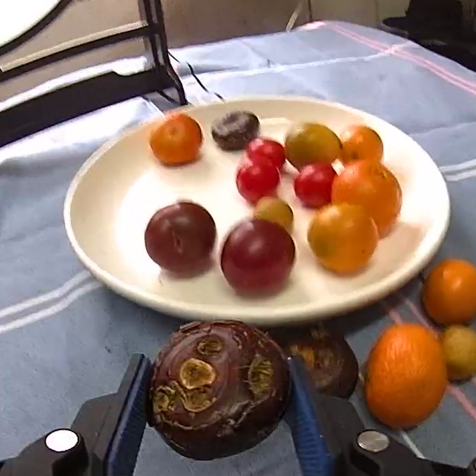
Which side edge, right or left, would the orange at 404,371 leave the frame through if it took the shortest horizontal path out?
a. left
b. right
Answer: b.
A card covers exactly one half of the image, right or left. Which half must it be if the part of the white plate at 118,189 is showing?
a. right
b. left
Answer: a.
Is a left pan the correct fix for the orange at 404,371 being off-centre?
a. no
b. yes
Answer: a.
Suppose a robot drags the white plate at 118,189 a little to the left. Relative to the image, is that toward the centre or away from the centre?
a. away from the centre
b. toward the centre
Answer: a.
